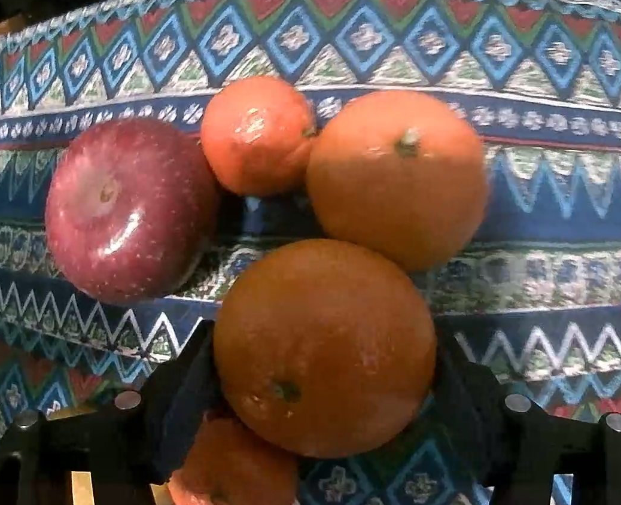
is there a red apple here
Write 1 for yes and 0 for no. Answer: 1
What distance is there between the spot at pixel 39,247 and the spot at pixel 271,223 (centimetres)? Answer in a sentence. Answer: That's roughly 13.5 cm.
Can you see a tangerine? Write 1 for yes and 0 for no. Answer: 1
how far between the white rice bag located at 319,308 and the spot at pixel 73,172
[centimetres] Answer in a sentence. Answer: This photo doesn't show any white rice bag.
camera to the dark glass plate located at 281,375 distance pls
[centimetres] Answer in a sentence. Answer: I can't see the dark glass plate here.
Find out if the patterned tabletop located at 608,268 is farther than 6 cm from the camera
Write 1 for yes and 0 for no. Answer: 1
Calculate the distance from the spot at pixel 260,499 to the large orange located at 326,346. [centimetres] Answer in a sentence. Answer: That's roughly 6.0 cm.
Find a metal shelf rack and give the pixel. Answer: No metal shelf rack in view, so I can't say.
